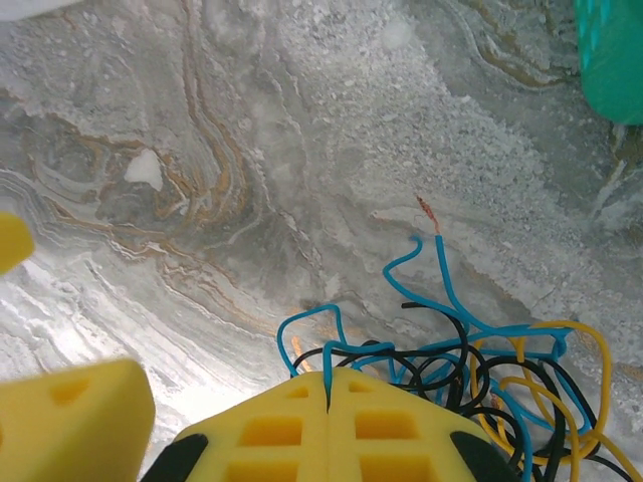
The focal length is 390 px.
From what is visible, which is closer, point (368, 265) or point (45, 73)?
point (368, 265)

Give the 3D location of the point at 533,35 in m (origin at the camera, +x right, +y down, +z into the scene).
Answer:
(0.080, -0.078, 0.146)

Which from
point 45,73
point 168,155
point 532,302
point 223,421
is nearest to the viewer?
point 223,421

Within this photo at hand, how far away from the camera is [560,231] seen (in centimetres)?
14.0

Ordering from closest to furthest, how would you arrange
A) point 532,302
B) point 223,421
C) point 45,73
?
point 223,421 < point 532,302 < point 45,73

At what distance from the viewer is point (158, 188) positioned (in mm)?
182

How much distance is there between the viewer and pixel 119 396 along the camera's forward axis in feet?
0.200

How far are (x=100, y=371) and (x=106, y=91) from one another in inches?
6.86

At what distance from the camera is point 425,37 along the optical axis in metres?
0.156

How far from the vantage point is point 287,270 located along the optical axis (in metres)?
0.164

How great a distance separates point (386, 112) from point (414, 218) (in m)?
0.044

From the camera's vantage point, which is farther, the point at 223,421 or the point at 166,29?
the point at 166,29

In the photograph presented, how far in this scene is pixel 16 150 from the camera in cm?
20.4

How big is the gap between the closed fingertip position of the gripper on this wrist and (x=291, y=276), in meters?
0.075

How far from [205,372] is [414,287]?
0.097m

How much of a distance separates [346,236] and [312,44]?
0.276 feet

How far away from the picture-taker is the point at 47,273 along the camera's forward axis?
0.194 m

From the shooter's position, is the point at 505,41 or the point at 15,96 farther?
the point at 15,96

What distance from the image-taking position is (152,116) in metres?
0.185

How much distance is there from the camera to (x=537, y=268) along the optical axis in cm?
14.2

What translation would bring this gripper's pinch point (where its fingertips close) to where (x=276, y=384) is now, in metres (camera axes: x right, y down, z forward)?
(-0.020, 0.024, 0.069)

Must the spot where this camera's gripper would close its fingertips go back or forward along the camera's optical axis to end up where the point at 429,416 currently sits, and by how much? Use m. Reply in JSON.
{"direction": "back", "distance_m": 0.025}

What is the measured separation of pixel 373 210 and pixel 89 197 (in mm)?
139

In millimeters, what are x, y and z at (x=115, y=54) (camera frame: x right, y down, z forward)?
(-103, -93, 192)

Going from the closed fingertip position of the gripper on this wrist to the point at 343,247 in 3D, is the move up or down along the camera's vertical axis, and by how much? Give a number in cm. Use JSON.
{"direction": "up", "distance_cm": 3.3}

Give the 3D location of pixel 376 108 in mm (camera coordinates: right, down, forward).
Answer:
(22, -54, 159)

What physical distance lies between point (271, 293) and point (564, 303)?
11.1 cm
